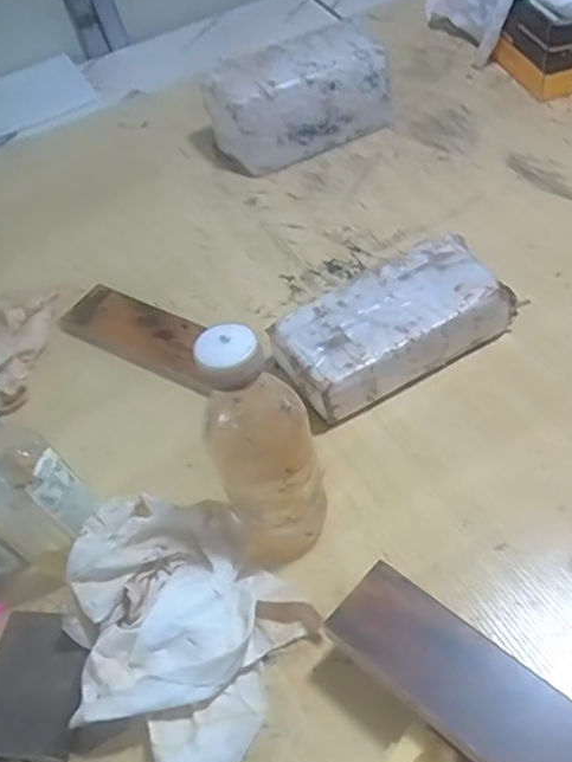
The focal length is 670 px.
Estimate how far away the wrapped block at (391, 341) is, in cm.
64.1
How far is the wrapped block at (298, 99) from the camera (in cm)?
84.6
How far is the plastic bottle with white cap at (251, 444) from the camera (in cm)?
47.7
